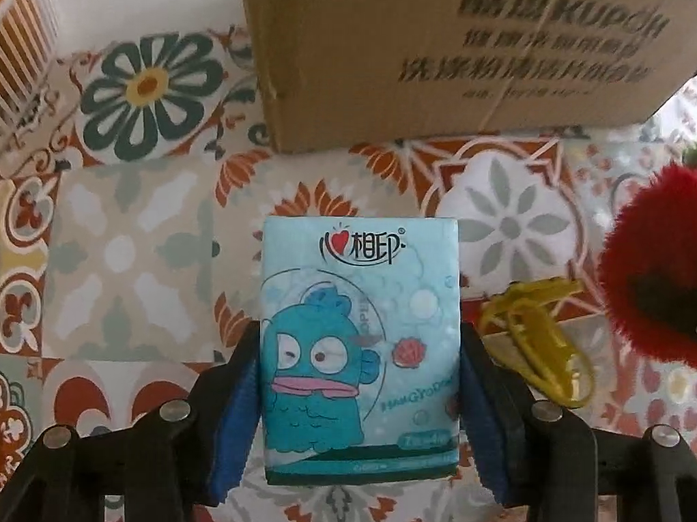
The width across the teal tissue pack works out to 2 in.
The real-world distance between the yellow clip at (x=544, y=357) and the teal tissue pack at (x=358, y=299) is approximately 4 in.
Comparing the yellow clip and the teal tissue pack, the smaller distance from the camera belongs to the teal tissue pack.
